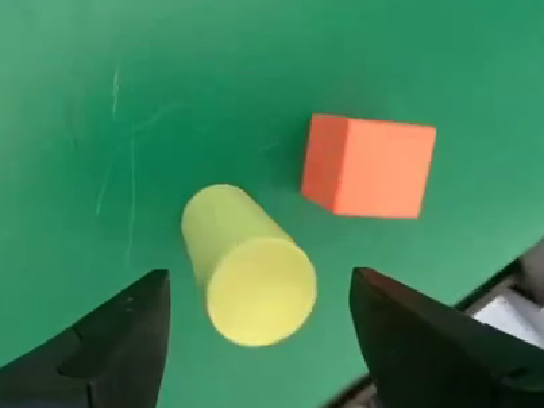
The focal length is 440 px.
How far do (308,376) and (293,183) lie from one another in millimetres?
90

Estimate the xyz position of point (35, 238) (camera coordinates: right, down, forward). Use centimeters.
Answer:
(-8.2, 1.2, 14.3)

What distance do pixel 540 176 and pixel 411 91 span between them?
7.8cm

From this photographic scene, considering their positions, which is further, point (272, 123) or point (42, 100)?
point (272, 123)

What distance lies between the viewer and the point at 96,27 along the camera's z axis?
0.133 meters

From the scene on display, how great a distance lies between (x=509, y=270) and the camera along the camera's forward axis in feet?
0.750

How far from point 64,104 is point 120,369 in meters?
0.101

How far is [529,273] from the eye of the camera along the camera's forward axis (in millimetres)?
226

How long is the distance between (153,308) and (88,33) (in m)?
0.096

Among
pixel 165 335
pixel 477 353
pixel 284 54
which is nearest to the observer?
pixel 477 353

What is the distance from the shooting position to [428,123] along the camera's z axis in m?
0.182

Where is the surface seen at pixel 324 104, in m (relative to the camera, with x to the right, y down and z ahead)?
(0.019, -0.036, 0.165)

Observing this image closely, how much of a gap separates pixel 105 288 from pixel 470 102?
160mm

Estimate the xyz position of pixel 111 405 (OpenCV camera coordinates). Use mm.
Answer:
(-24, 30, 62)

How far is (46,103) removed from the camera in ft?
0.437

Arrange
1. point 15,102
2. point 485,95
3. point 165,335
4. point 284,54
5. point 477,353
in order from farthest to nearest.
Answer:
point 485,95, point 284,54, point 15,102, point 165,335, point 477,353

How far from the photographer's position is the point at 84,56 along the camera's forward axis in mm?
134

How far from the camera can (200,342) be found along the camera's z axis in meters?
0.176

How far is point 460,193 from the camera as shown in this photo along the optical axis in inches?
7.71

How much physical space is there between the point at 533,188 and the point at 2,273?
22.1cm

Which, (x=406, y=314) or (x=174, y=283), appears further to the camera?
(x=174, y=283)

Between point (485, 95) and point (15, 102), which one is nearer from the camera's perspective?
point (15, 102)

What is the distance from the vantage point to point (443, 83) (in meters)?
0.179
